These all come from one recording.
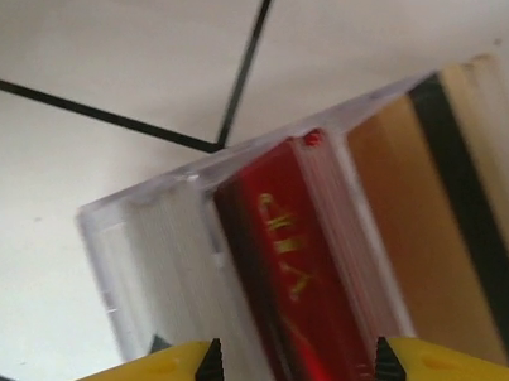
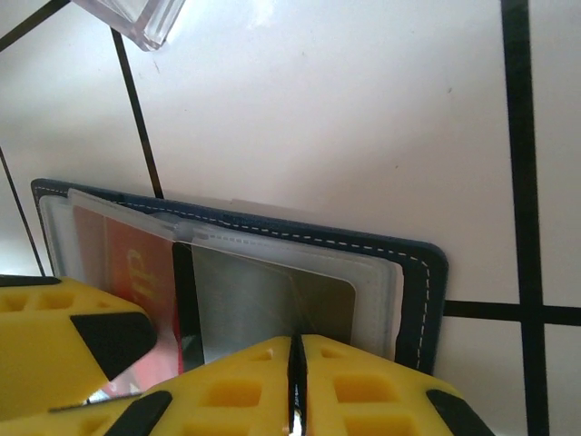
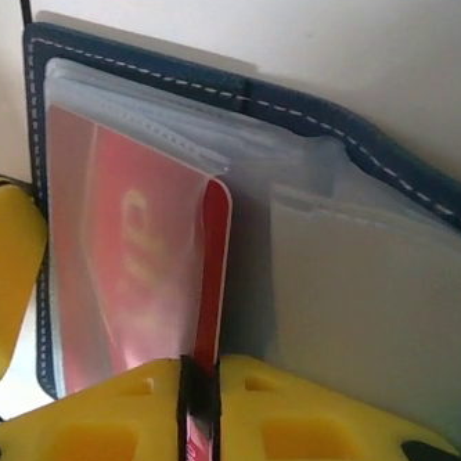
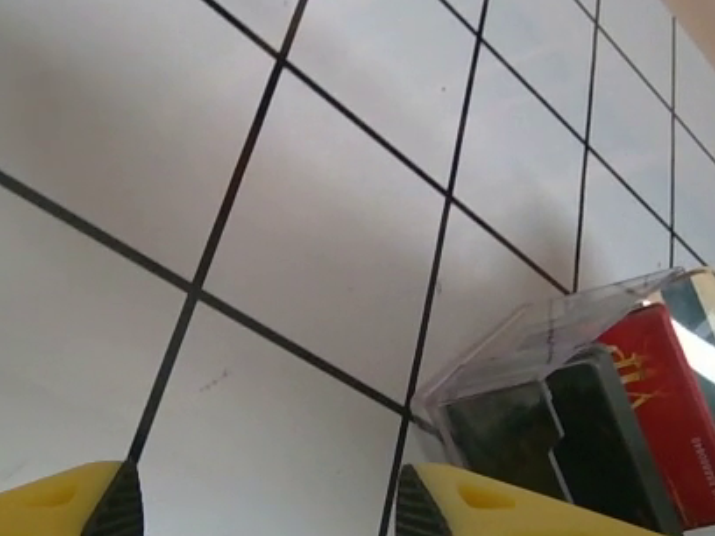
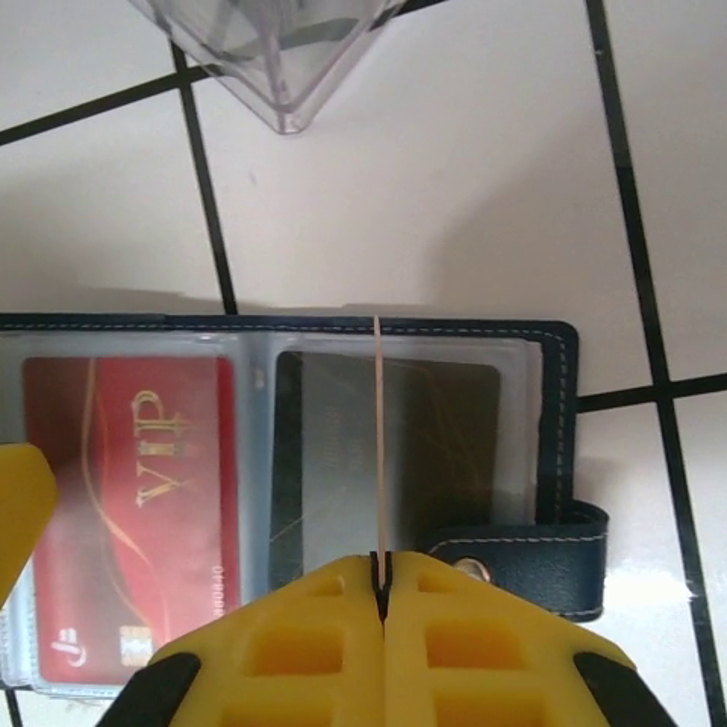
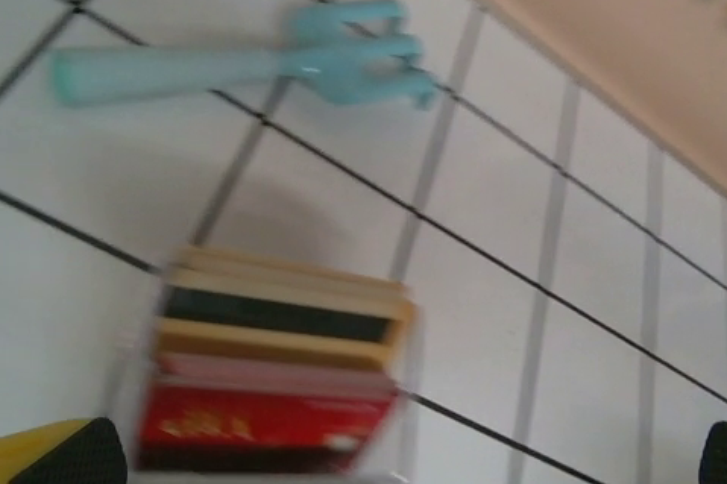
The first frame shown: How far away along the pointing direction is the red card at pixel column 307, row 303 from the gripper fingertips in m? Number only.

0.023

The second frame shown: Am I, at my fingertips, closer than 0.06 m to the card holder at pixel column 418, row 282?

Yes.

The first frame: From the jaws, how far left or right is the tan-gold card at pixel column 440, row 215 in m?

right 0.030

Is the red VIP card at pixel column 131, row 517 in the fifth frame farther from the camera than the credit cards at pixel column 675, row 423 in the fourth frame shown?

No.

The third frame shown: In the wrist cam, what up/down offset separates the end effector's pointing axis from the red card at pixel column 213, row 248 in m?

up 0.027

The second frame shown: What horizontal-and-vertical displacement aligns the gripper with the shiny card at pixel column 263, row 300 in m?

left 0.009; up 0.010

